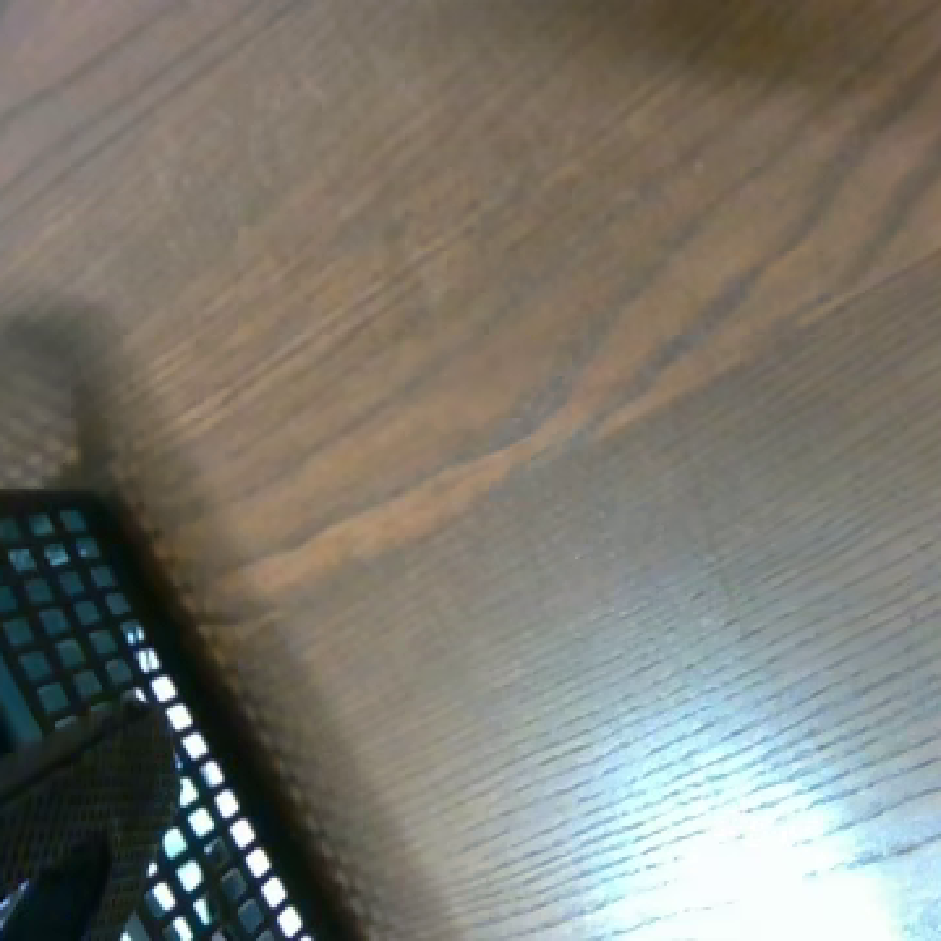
the basket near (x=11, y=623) distance from fingertips: 25.2 centimeters
